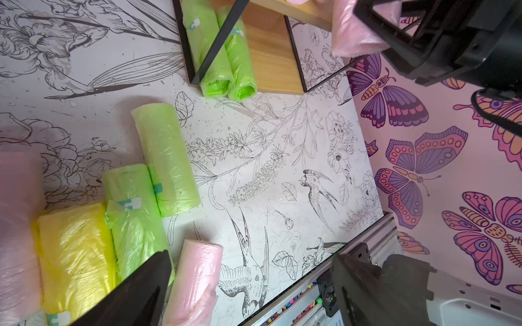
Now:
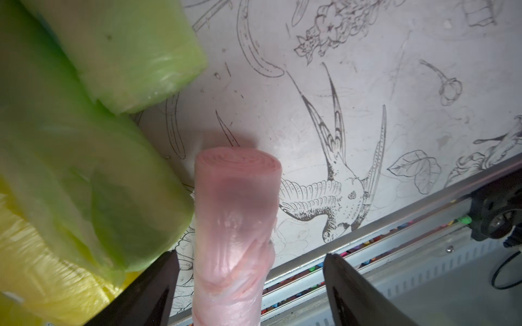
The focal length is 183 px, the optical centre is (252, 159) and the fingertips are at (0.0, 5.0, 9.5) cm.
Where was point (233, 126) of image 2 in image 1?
[199, 229]
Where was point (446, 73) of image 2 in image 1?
[285, 215]
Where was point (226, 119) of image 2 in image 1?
[197, 226]
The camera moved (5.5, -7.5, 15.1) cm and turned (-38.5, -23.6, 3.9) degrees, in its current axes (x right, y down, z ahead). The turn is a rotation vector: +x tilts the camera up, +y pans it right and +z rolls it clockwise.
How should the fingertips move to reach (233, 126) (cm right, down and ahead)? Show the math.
Match in image 1: (199, 229)
Lens distortion: small
Corrected for the turn = (199, 229) rotated by (38.5, 23.6, -3.9) degrees = (279, 100)
Shift in x = 279 - 233 = 46 px
Pixels from centre = 279 - 252 = 27 px
Depth = (focal length * move right - pixels from centre * move ahead) / shift = (183 * 5.5 - 27 * 15.1) / 46 = (1006.5 - 407.7) / 46 = 598.8 / 46 = 13.0 cm
Right of the camera ≈ -1.4 cm
Down from the camera ≈ -2.2 cm
From the fingertips = (right, down, depth) - fingertips = (-1.4, -2.2, 13.0) - (0.0, 5.0, 9.5) = (-1.4, -7.2, 3.5) cm
Is that point where the fingertips would close? no
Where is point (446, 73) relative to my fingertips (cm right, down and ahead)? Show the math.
Match in image 1: (285, 215)
Lens distortion: small
Corrected for the turn = (285, 215) rotated by (38.5, 23.6, -3.9) degrees = (381, 77)
Shift in x = 381 - 446 = -65 px
Pixels from centre = 381 - 252 = 129 px
Depth = (focal length * move right - pixels from centre * move ahead) / shift = (183 * 5.5 - 129 * 15.1) / (-65) = (1006.5 - 1947.9) / (-65) = -941.4 / (-65) = 14.5 cm
Right of the camera ≈ 15.4 cm
Down from the camera ≈ -6.4 cm
From the fingertips = (right, down, depth) - fingertips = (15.4, -6.4, 14.5) - (0.0, 5.0, 9.5) = (15.4, -11.4, 5.0) cm
Is that point where the fingertips would close? no
